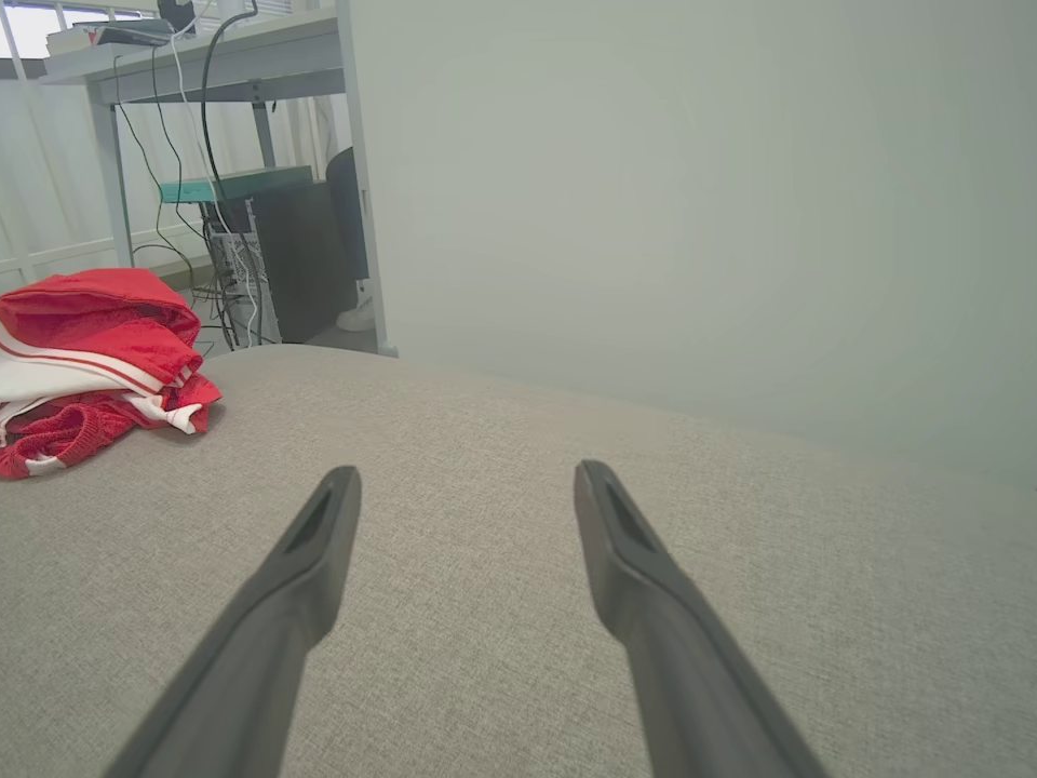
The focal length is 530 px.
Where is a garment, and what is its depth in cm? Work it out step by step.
Pixel: (73, 365)
Edges: (42, 281), (88, 456)
Size in pixels = √((88 − 42)² + (456 − 281)²) = 181 px
Actual size ≈ 14.4 cm
Depth = focal length × actual size / size in pixels = 530 × 14.4 / 181 = 42.2 cm
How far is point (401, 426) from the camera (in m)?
0.431
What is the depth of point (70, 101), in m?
2.108
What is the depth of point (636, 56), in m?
0.607
